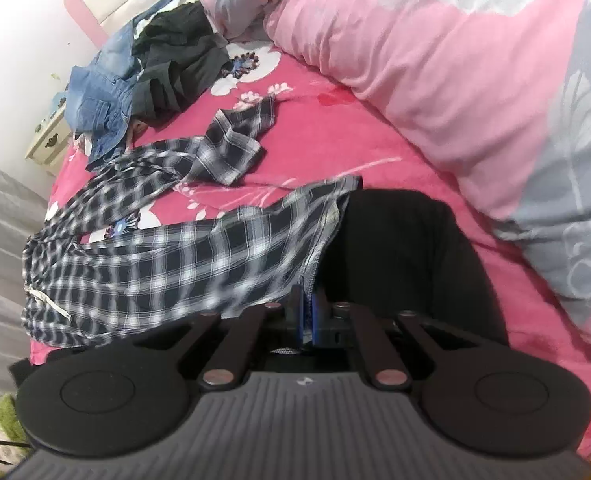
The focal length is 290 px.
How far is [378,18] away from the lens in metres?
0.223

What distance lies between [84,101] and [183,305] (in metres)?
0.607

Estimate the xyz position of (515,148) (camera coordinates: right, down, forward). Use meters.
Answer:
(0.157, -0.064, 0.160)

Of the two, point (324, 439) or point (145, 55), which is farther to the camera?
point (145, 55)

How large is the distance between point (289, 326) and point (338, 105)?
1.192ft

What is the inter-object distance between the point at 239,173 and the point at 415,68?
0.255m

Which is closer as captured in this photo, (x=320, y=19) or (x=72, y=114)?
(x=320, y=19)

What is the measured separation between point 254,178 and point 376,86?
192 millimetres

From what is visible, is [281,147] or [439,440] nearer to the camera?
[439,440]

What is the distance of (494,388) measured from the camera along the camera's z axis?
4.2cm

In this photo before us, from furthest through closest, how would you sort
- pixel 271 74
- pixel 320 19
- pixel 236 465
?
pixel 271 74
pixel 320 19
pixel 236 465

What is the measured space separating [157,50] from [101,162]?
304 millimetres

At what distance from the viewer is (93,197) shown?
55.7cm

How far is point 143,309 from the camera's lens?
383 millimetres

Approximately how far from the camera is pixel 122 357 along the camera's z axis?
0.175ft

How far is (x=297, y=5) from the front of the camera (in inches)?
13.08

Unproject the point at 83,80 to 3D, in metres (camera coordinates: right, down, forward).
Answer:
(-0.555, -0.404, 0.533)

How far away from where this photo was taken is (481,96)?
16.8cm

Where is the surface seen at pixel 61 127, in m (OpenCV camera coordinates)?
(-1.281, -0.589, 1.140)

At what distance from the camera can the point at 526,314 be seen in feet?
0.661

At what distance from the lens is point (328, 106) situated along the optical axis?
381 mm

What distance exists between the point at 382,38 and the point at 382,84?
0.167ft

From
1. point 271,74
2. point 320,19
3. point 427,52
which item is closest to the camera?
point 427,52
